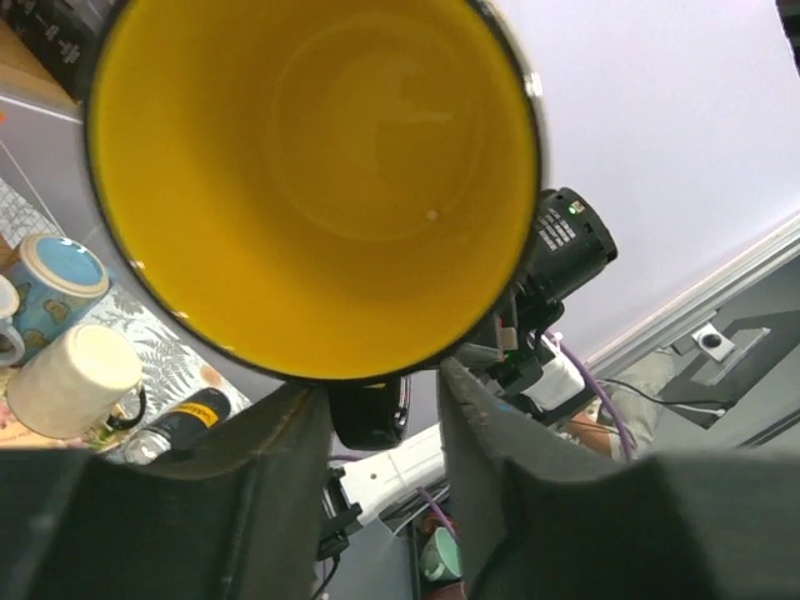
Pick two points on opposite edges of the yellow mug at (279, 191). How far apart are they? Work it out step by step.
True span ≈ 8.5 cm
Edge pixels: (95, 191), (538, 191)
Span in the image = 538 - 95 = 443 px
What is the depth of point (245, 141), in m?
0.138
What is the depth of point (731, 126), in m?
0.714
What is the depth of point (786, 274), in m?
0.813
